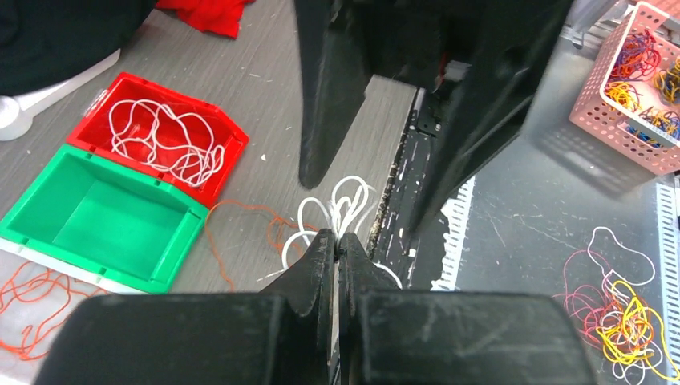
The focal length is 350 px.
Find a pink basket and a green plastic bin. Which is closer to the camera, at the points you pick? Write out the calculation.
Pink basket: at (601, 115), depth ≈ 60.4 cm
Green plastic bin: at (98, 216), depth ≈ 46.0 cm
Compare the depths: 46.0 < 60.4
Closer: green plastic bin
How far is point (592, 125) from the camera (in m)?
0.630
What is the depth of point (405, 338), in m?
0.032
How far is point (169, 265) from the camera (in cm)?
41.8
